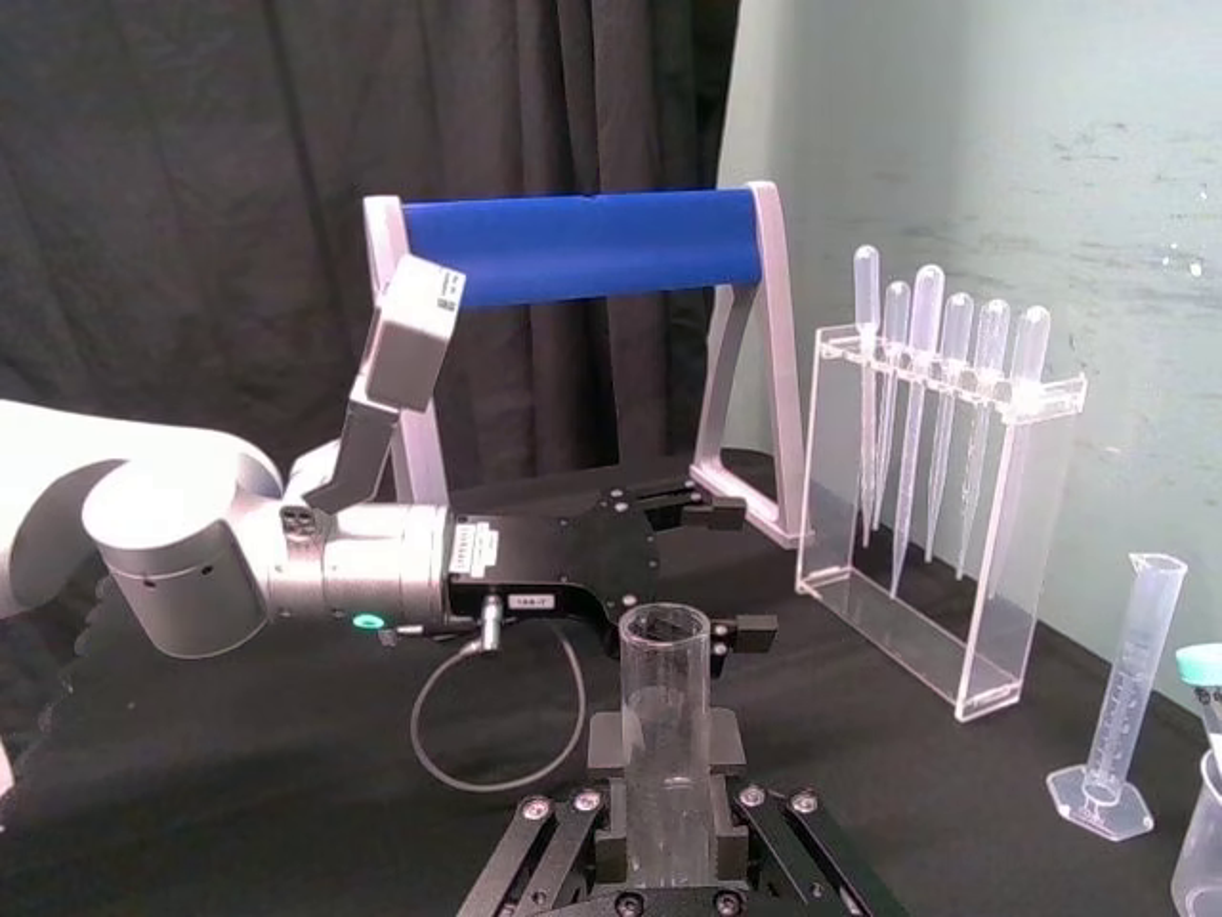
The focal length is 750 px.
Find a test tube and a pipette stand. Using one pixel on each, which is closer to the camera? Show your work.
Test tube: pixel (680, 763), depth ~ 14.6 cm
Pipette stand: pixel (974, 667), depth ~ 40.5 cm
Depths: 14.6 < 40.5
Answer: test tube
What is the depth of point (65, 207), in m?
1.00
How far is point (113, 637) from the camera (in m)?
0.52
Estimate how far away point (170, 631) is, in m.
0.31
